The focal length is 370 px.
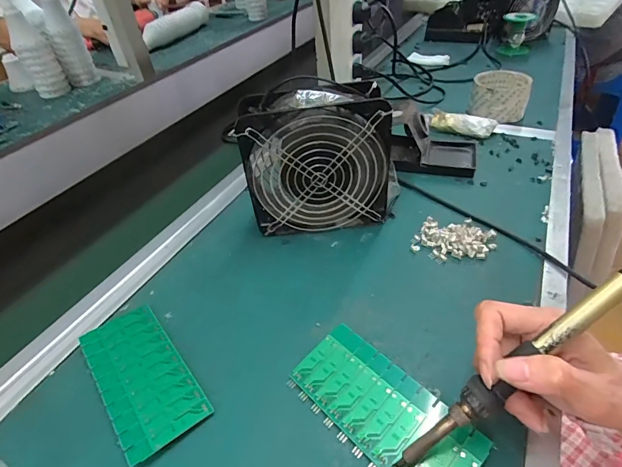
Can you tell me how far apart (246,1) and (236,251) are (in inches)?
50.41

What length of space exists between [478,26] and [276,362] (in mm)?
1004

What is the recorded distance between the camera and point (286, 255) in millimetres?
414

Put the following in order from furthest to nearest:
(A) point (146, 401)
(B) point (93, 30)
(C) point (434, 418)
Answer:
(B) point (93, 30)
(A) point (146, 401)
(C) point (434, 418)

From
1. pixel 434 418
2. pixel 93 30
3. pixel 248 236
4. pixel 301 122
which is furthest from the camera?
pixel 93 30

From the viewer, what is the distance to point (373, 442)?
25.8 cm

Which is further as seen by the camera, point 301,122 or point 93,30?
point 93,30

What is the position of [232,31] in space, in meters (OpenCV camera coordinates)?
(-0.264, -0.681, 1.247)

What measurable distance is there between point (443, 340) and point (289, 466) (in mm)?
159

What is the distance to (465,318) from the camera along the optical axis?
33.6 cm

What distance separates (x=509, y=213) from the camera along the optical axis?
43.0cm

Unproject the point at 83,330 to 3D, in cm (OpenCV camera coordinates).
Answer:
(-22.0, 9.4, 35.8)

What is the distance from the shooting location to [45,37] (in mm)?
839

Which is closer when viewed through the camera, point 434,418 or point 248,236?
point 434,418

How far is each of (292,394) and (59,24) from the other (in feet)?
3.171

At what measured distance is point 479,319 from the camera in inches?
9.39

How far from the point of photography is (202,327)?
352 mm

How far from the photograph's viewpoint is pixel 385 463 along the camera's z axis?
9.79 inches

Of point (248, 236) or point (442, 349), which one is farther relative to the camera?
point (248, 236)

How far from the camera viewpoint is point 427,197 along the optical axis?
1.523 ft

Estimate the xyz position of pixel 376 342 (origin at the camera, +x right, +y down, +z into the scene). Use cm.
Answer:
(5.8, 9.6, 32.5)

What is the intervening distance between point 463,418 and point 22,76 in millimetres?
1121

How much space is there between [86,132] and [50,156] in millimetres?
56
